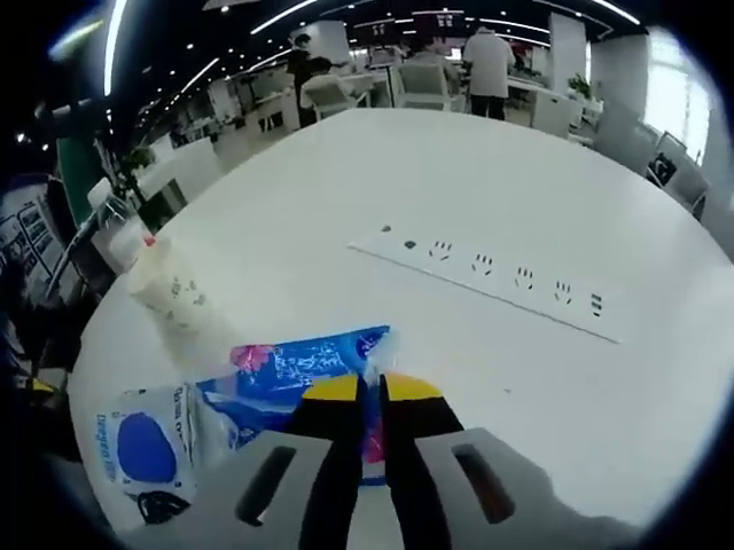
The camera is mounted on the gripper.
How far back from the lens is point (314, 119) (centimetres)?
274.2
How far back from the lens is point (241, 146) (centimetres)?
356.9
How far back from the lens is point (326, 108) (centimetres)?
206.2
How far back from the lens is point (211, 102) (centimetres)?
325.4
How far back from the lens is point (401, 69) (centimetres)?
150.9
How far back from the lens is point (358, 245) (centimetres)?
24.2
